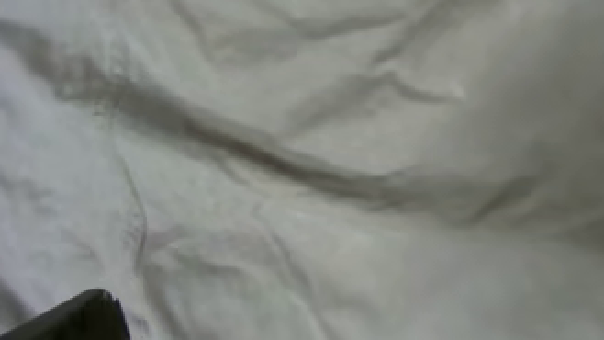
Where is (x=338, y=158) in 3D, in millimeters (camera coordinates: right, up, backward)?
(19, 6, -296)

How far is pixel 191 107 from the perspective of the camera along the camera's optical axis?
33.2 cm

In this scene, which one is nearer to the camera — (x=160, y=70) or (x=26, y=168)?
(x=160, y=70)

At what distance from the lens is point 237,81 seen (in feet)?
1.029

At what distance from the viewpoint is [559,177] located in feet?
0.805

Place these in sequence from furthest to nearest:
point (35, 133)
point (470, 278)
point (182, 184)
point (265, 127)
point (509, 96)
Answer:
point (35, 133) → point (182, 184) → point (265, 127) → point (470, 278) → point (509, 96)

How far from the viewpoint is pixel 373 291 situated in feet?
1.003

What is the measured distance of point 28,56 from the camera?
0.382 m

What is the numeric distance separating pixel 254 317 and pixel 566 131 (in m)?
0.199

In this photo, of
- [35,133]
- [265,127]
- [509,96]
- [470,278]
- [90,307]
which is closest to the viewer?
[90,307]

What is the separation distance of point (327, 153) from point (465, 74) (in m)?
0.081

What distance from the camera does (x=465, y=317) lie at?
285 mm

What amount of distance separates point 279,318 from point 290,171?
0.084 m

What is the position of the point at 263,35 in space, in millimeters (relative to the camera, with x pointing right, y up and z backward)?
(-18, 67, -300)

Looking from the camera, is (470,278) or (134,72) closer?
(470,278)

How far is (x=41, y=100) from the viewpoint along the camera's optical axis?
0.385 meters

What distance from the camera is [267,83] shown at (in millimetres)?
305

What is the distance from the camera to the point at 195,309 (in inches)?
14.46

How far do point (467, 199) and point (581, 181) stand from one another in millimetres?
52

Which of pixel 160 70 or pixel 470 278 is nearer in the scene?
pixel 470 278

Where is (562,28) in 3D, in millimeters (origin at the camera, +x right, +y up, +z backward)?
(107, 58, -228)

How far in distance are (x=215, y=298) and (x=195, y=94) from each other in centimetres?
11.6
